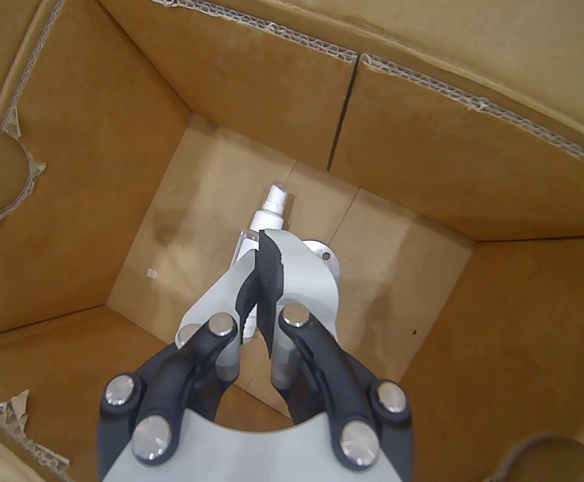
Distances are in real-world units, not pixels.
Straight-line distance, pixel column 39, row 167 to pixel column 429, row 459: 11.7 inches.
Straight-line distance, pixel column 421, row 377 to the white spray bottle located at column 273, row 208: 7.3 inches.
Straight-line distance, pixel column 442, row 156 to pixel column 232, row 404: 9.7 inches.
Straight-line distance, pixel column 480, row 160 to pixel column 42, row 176: 9.3 inches.
In camera coordinates, pixel column 442, row 156 has a depth of 5.7 inches.
The white spray bottle located at column 273, row 208 has a depth from the camera of 9.5 inches.
The distance from the camera to pixel column 39, row 167 is 5.6 inches.
